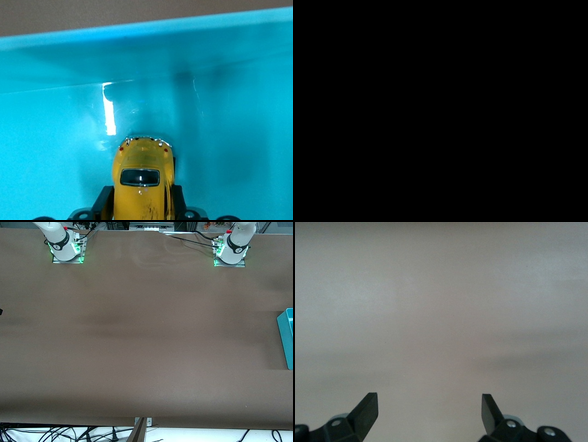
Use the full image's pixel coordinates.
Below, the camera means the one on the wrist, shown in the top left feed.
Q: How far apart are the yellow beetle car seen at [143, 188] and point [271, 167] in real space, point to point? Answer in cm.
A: roughly 11.5 cm
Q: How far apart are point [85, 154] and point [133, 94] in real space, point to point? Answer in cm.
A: roughly 6.3 cm
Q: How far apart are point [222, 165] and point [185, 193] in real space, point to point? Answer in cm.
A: roughly 3.9 cm
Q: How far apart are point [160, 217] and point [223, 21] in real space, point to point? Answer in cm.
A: roughly 11.7 cm
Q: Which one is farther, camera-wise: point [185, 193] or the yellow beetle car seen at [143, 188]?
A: point [185, 193]
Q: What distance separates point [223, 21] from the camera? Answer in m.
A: roughly 0.071 m
